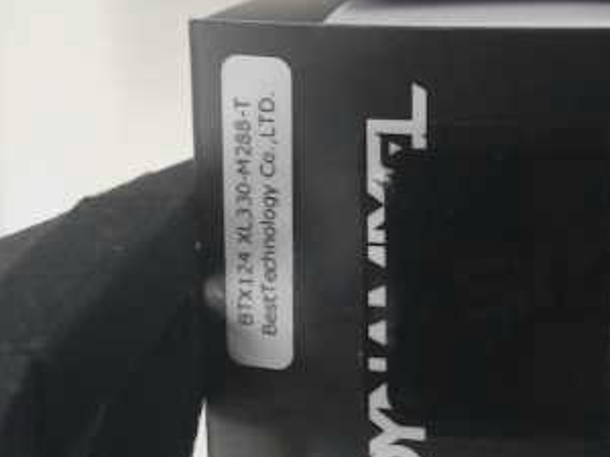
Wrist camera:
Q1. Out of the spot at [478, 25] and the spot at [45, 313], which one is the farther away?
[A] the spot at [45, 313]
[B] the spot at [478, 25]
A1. [B]

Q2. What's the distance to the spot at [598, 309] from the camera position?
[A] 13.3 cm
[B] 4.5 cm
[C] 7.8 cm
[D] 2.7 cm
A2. [A]

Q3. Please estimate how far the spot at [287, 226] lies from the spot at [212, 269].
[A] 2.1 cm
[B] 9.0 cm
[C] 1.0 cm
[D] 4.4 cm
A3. [C]

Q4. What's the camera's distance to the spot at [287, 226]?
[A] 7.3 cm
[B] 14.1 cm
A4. [B]

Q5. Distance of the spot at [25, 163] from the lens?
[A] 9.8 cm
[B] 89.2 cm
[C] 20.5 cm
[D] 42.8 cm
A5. [C]

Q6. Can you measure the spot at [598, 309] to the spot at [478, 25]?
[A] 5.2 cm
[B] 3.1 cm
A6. [B]

